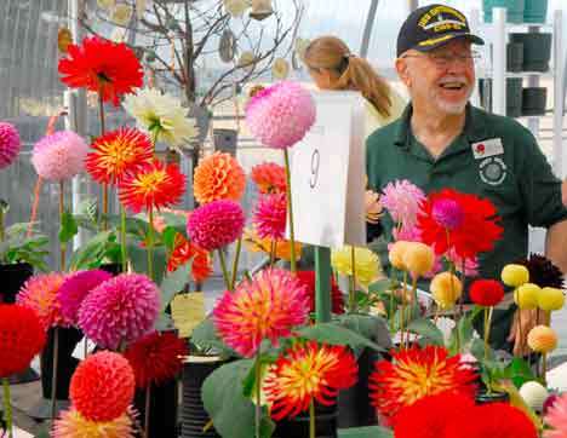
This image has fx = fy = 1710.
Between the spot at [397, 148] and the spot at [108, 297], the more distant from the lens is the spot at [397, 148].
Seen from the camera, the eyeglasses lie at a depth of 4.16 m.
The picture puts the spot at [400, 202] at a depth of 2.10 m.
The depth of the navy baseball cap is 4.03 m.
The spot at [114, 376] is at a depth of 1.55 m.
